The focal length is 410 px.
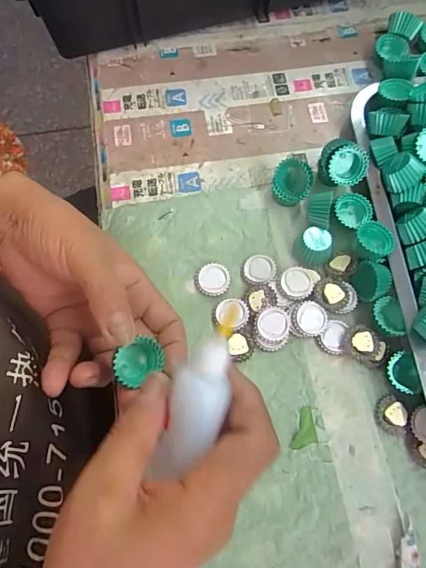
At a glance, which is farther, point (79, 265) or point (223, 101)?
point (223, 101)

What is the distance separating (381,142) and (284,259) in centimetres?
13.2

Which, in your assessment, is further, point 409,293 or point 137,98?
point 137,98

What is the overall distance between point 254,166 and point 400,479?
0.921 feet

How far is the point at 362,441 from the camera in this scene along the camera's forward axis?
30.6 centimetres

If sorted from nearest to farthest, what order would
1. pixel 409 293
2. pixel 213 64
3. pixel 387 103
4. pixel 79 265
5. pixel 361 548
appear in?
pixel 79 265 → pixel 361 548 → pixel 409 293 → pixel 387 103 → pixel 213 64

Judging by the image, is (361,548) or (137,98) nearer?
(361,548)

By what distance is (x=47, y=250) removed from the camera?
249 millimetres

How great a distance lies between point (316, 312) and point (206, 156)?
0.17 metres

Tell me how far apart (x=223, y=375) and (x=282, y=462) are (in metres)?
0.14

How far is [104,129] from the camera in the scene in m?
0.39

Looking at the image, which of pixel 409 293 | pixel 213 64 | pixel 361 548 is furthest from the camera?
pixel 213 64

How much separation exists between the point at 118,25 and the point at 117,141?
0.11 meters

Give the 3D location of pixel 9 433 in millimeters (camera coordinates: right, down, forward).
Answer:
(-129, 95, 261)

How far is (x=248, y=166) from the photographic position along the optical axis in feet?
1.24

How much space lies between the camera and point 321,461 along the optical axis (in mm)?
300

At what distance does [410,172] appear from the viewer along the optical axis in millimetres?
330

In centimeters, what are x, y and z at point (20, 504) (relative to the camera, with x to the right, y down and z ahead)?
(-12.4, 14.2, 26.4)

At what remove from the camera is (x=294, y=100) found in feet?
1.32

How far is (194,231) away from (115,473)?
21.6cm

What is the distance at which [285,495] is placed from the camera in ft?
0.96

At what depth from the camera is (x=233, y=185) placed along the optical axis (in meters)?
0.37

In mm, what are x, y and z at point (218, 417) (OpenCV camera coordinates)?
(3, 65, 200)
